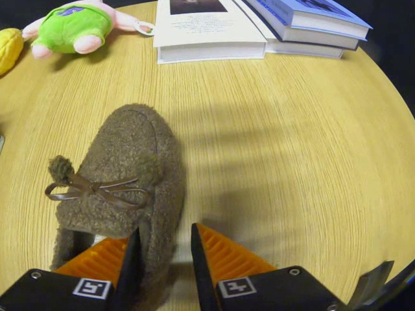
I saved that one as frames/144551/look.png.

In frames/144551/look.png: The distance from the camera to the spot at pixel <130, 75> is 27.8 cm.
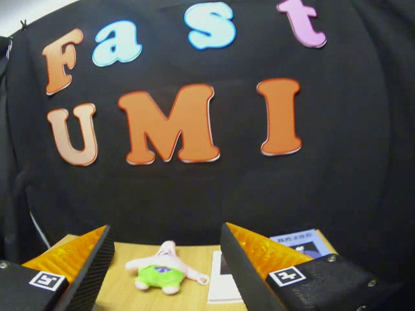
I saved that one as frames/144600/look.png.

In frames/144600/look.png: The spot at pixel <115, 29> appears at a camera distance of 72.8 cm.
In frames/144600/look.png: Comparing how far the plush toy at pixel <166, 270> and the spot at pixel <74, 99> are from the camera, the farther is the spot at pixel <74, 99>.
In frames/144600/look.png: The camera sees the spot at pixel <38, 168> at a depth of 89.3 cm.
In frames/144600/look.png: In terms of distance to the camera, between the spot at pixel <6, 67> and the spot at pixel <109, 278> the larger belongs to the spot at pixel <6, 67>.
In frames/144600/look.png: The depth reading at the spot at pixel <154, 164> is 82.9 cm.
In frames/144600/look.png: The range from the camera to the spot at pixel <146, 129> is 80.2 cm.
